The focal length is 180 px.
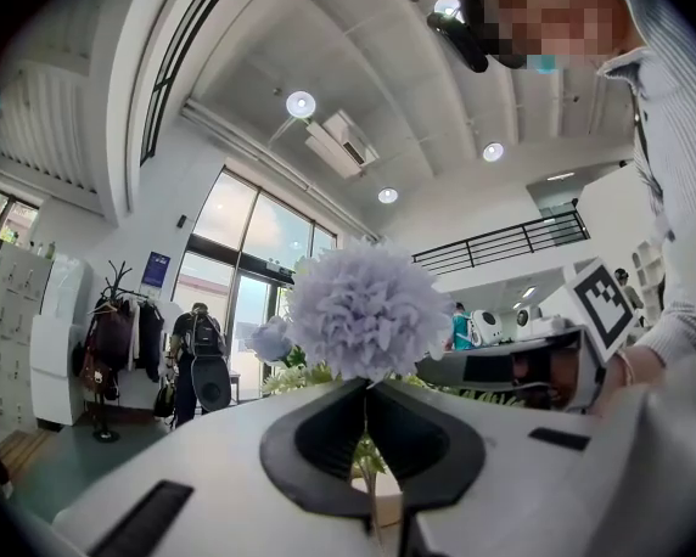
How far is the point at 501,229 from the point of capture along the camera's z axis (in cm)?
385.7

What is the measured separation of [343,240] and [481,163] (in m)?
5.137

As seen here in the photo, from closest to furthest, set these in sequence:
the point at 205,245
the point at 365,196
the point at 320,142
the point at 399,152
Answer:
the point at 205,245, the point at 320,142, the point at 399,152, the point at 365,196

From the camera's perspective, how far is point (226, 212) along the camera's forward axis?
330.2 centimetres

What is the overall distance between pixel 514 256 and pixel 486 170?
2.927m

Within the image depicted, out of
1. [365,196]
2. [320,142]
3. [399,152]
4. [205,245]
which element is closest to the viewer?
[205,245]

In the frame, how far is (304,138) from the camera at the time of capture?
4.111m

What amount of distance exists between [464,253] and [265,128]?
6010 mm

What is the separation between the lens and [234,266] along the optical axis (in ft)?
10.498

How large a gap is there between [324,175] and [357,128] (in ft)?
7.016

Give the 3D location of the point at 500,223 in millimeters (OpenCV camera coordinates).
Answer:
(4053, -1544, 3913)

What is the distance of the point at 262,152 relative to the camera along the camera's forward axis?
339.2 centimetres

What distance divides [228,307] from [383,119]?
5508mm

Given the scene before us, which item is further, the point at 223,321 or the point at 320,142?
the point at 320,142

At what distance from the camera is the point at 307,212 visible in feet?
16.122

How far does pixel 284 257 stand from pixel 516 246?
227.66 inches

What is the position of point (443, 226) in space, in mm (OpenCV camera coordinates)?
(2809, -1567, 4950)

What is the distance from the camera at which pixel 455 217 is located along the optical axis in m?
4.770

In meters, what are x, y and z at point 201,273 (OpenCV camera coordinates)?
(-2.530, -0.115, 2.753)

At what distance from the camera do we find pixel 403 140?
4300mm

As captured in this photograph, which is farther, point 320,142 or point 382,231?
point 382,231

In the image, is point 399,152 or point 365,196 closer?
point 399,152

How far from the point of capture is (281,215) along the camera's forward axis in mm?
4475
